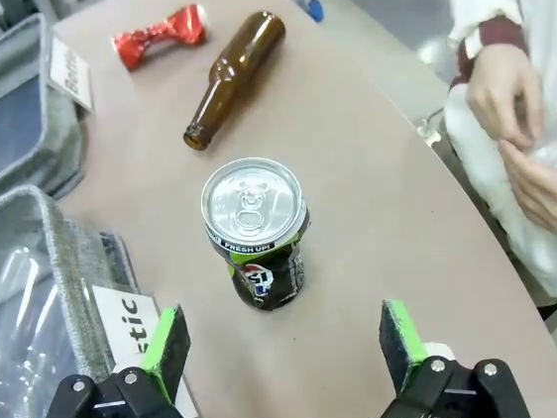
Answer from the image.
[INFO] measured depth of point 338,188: 0.335 m
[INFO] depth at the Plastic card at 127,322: 0.236 m
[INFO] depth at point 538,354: 0.252 m
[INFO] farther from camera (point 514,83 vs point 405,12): point 405,12
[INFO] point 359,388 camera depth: 0.255 m
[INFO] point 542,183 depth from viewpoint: 0.238 m
